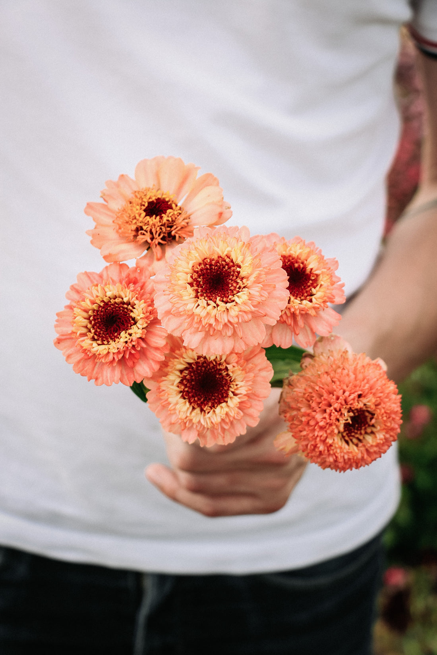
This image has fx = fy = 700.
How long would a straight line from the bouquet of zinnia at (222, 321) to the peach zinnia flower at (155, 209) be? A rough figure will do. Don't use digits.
Eight centimetres.
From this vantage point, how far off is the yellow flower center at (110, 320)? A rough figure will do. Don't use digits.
Thirty-five centimetres.
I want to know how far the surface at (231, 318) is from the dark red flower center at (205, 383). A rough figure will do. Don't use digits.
Four centimetres.
